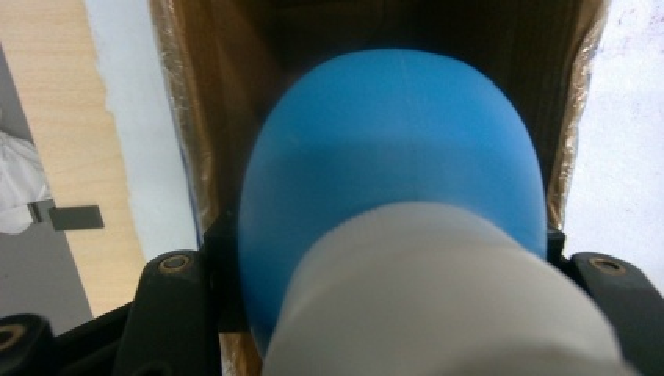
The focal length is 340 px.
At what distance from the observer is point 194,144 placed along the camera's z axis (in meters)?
0.090

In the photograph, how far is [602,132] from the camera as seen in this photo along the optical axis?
240mm

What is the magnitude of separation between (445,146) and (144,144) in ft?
0.815

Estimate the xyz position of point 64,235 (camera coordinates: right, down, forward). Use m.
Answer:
(-0.236, 0.043, 0.299)

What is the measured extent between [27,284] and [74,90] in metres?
1.159

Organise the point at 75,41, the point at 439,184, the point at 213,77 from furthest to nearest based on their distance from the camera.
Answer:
the point at 75,41 > the point at 213,77 > the point at 439,184

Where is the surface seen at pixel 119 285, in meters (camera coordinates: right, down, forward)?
(-0.194, 0.091, 0.310)

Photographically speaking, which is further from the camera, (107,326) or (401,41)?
(401,41)

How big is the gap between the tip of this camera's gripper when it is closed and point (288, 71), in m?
0.152

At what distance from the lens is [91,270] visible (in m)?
0.308

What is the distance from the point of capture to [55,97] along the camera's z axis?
10.18 inches

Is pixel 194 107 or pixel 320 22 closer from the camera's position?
pixel 194 107

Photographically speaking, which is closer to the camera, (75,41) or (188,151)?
(188,151)

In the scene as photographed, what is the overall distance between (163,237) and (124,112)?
103 mm

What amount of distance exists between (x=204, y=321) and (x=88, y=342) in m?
0.031

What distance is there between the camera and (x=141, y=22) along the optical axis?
231 mm

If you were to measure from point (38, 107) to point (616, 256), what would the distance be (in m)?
0.471

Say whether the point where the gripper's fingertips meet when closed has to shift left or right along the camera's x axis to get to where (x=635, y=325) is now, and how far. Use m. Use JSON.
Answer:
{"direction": "right", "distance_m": 0.049}

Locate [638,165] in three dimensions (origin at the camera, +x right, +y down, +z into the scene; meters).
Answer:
(0.225, -0.016, 0.246)

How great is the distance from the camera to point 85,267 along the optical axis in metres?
0.307

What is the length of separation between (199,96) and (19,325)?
0.062 meters

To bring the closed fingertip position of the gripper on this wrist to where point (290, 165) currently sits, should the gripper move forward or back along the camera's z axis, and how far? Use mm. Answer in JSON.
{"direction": "back", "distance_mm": 31}

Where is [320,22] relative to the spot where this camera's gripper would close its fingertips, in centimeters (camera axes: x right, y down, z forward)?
(-1.8, -11.5, 11.0)

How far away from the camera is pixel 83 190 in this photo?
0.932ft

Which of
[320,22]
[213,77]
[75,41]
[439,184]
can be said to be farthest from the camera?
[75,41]

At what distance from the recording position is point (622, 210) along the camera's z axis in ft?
0.843

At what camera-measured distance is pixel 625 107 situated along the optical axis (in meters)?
0.234
